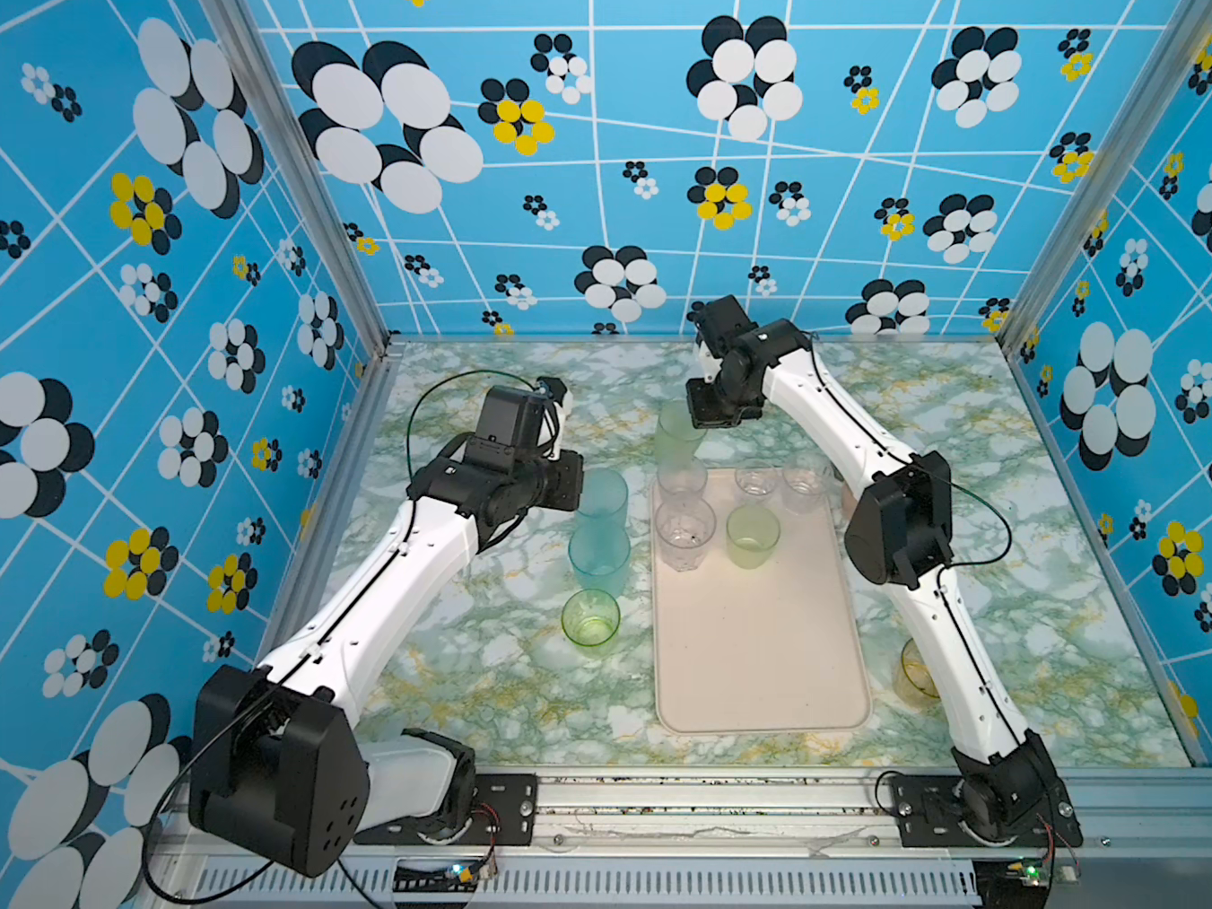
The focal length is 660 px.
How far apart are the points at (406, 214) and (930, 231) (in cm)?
86.2
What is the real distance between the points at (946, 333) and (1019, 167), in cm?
34.0
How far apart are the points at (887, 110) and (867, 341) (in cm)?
42.3
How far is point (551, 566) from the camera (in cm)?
94.8
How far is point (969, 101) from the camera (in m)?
0.930
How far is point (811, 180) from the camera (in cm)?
102.6
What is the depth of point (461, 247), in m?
1.123
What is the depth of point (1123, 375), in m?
0.984
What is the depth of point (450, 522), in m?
0.542
